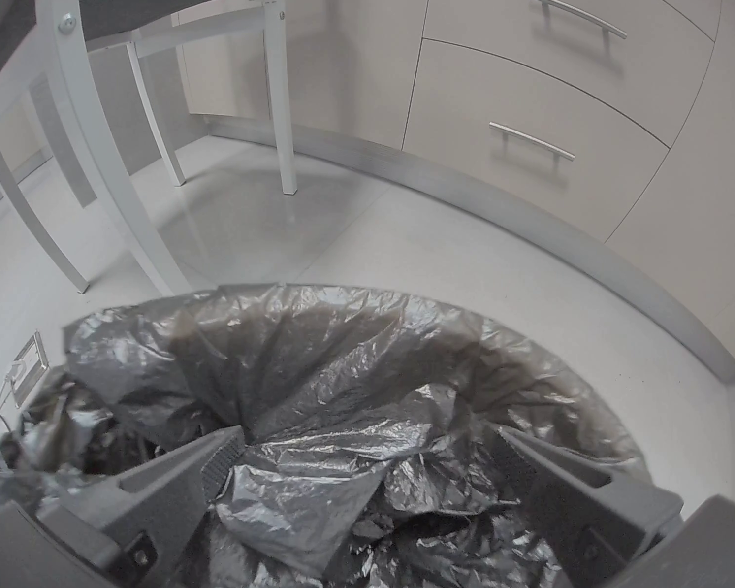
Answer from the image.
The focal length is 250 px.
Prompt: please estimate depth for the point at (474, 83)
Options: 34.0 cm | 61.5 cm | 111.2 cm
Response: 34.0 cm

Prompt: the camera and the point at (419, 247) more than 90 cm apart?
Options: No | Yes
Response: No

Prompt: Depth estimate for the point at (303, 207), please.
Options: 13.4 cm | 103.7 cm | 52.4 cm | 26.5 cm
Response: 52.4 cm

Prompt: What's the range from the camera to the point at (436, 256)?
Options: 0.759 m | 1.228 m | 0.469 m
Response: 0.469 m

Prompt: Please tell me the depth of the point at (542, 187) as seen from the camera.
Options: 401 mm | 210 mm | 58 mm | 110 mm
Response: 401 mm

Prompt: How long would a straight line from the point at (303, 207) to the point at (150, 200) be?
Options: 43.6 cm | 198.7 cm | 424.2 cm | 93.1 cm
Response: 43.6 cm

